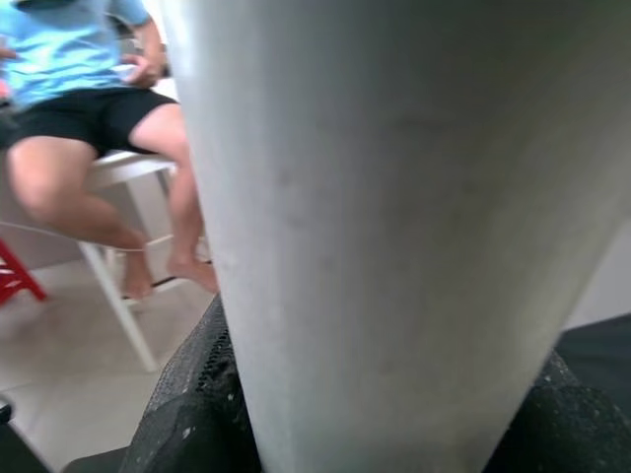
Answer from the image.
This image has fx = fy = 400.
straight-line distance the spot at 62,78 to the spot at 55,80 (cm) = 1.8
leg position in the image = 394,227
